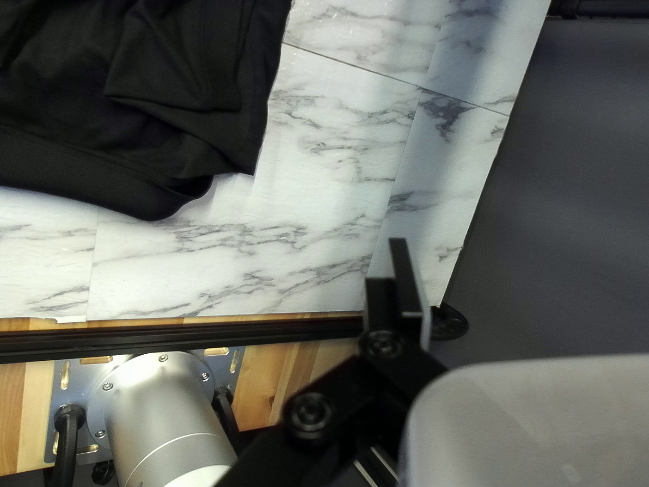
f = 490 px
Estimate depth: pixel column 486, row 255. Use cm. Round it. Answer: Maybe 67 cm.
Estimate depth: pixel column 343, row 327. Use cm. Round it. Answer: Maybe 61 cm.
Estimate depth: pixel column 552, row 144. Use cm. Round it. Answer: Maybe 60 cm.
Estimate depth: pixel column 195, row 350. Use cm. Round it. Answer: Maybe 51 cm.
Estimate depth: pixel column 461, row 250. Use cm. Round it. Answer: Maybe 68 cm.
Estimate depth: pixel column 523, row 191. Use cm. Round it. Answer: Maybe 63 cm.
